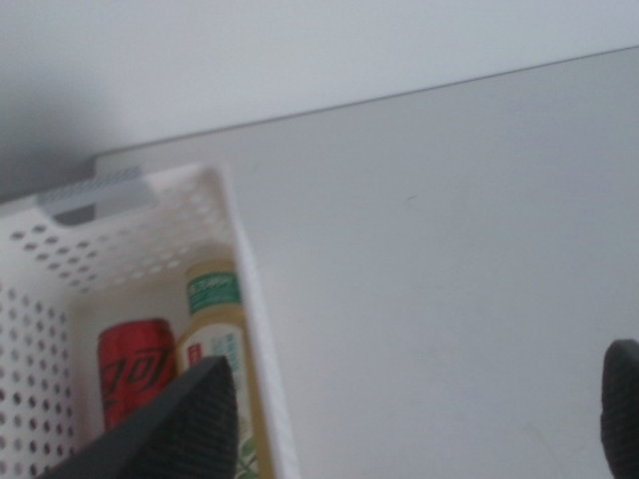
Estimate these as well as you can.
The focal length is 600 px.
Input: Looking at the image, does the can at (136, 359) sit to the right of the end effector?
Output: No.
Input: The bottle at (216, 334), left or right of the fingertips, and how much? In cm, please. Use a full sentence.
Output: The sideways correction needed to align the end effector with the bottle at (216, 334) is 14.1 centimetres left.
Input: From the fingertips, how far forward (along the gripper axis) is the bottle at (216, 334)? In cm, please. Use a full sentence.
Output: Measured along the approach axis, the fingertips are short of the bottle at (216, 334) by 28.8 centimetres.
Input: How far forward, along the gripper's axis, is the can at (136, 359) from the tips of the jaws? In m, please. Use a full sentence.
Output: Moving straight along its axis, the tool tip reaches the level of the can at (136, 359) after 0.286 metres.
